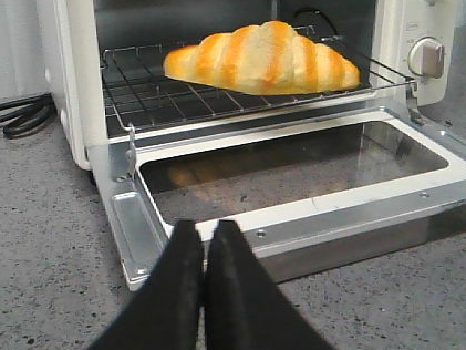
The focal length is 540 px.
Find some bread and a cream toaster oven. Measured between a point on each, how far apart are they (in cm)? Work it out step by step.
Bread: at (255, 60), depth ≈ 41.0 cm
Cream toaster oven: at (331, 178), depth ≈ 44.4 cm
Offset across the image ≈ 11.5 cm
Depth offset = 44.4 - 41.0 = 3.4 cm
Straight-line distance = sqrt(offset across the image^2 + depth offset^2) = sqrt(11.5^2 + 3.4^2) = 12.0 cm
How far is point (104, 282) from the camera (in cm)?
34.0
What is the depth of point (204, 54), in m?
0.431
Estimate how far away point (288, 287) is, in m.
0.330
